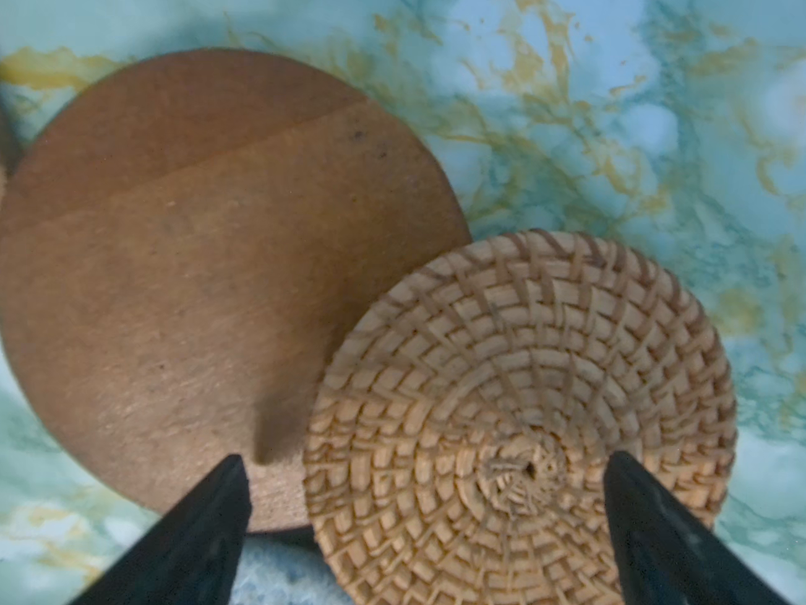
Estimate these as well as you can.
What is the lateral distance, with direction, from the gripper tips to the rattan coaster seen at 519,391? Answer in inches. right 0.9
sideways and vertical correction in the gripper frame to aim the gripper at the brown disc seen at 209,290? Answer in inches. left 1.9, up 1.4
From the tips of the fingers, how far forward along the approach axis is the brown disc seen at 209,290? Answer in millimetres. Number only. 19
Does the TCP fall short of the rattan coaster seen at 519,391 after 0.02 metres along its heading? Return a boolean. false
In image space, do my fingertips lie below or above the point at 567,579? above
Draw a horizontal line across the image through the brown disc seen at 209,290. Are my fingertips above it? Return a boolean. false
